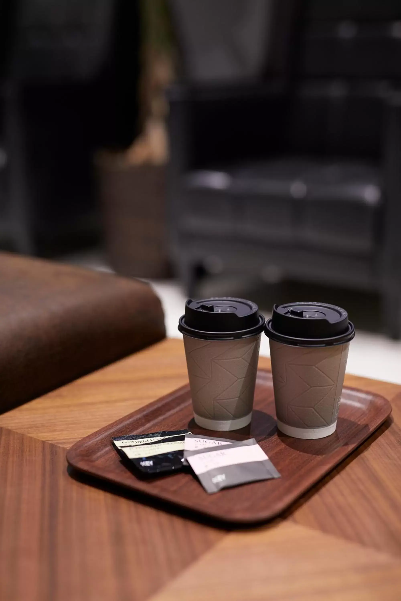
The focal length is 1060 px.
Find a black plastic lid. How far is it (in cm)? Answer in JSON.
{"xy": [221, 319], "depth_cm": 105.9}
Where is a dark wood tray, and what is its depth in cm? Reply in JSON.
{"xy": [261, 428], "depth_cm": 112.8}
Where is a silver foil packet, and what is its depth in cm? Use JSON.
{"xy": [231, 464], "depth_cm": 102.7}
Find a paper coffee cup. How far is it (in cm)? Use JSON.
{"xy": [308, 366], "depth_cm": 105.0}
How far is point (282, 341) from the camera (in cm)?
105.0
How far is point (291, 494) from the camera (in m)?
0.984
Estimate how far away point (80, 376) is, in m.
1.352
